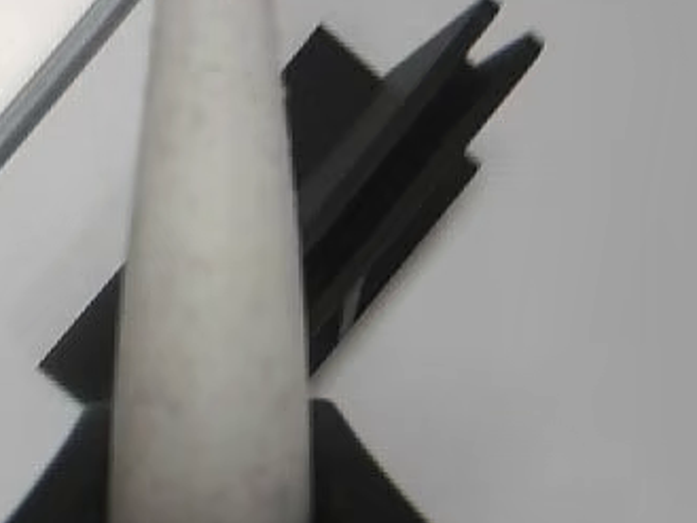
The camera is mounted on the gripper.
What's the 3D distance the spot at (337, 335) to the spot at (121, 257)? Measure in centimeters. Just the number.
8.2
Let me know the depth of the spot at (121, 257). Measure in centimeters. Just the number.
36.6
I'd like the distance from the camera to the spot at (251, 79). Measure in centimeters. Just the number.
11.1
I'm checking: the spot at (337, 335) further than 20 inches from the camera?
No.
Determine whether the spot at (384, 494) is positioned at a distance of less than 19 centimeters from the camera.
Yes.
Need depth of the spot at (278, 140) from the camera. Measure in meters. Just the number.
0.111
